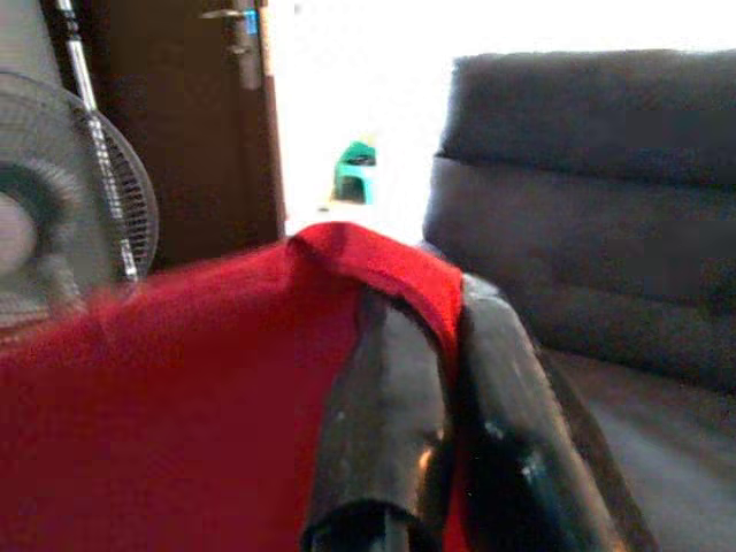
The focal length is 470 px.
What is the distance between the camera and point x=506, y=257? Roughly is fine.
Approximately 85 cm.

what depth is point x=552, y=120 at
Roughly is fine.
Approximately 82 cm.

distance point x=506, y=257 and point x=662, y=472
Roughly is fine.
Approximately 41 cm.

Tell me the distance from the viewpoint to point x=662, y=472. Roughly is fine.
Approximately 54 cm.

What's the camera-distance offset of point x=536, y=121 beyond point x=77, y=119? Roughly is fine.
Approximately 27 cm.

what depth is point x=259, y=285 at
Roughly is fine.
Approximately 10 cm.

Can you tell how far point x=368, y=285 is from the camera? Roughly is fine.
Approximately 8 cm.

